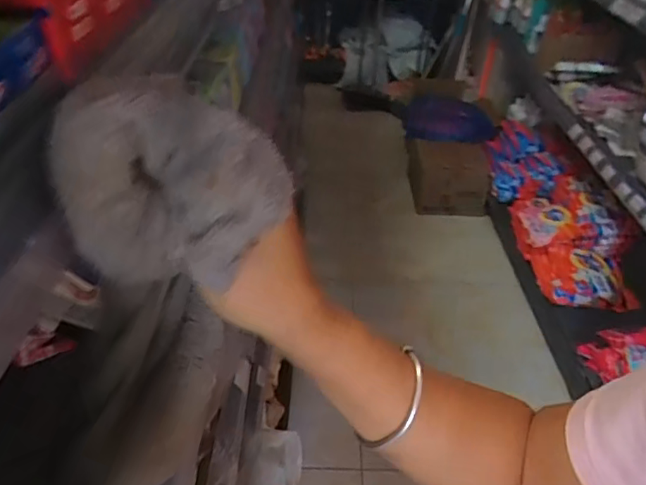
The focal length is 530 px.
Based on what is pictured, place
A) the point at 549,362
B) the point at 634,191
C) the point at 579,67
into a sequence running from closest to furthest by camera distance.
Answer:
the point at 634,191, the point at 549,362, the point at 579,67

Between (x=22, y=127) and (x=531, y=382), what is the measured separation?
176.3cm

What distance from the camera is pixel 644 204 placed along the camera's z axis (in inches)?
56.39

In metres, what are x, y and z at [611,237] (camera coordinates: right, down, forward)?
(1.075, -0.020, 1.986)

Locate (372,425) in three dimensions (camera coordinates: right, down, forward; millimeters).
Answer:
(30, 110, 320)

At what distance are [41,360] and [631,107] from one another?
1865mm

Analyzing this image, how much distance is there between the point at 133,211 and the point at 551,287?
195.0 centimetres

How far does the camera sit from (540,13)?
2.317 m

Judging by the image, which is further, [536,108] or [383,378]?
[536,108]

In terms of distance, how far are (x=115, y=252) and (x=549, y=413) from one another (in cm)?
28.9

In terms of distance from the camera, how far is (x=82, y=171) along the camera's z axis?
209 mm

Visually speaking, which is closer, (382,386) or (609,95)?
(382,386)

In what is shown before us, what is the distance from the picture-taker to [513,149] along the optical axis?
2474mm

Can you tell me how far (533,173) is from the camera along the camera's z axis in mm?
2367

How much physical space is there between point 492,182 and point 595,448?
2296 mm

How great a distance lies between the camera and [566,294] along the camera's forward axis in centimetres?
189.9

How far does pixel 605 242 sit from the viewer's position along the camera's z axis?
6.547ft

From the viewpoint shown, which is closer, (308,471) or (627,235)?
(308,471)

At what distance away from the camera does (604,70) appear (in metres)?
1.870

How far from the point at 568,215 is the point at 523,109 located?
0.709m

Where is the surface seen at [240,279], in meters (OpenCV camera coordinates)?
(-0.039, 0.018, 0.253)

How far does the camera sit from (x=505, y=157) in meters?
2.502

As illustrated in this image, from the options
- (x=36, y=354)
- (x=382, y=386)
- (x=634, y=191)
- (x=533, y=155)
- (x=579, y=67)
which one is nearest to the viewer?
(x=382, y=386)
